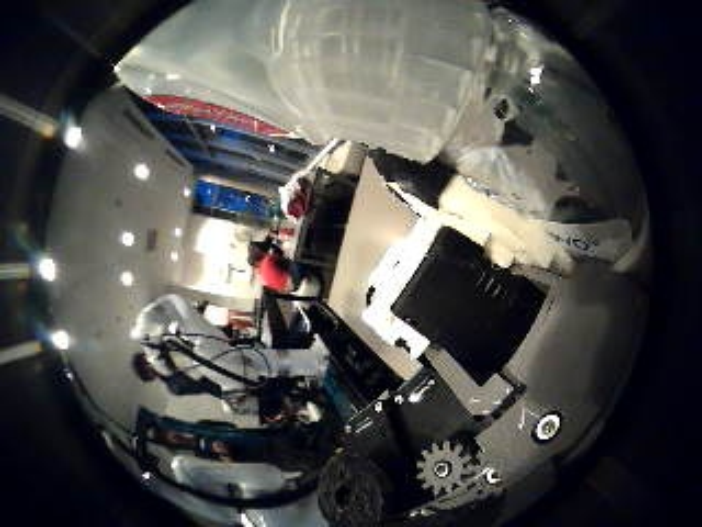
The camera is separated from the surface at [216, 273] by 4.993 m.
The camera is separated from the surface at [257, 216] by 5.724 m.
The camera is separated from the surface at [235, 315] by 5.136 m.
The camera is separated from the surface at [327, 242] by 2.390 m.
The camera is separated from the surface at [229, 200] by 5.142 m.
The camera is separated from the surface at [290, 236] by 1.771 m.
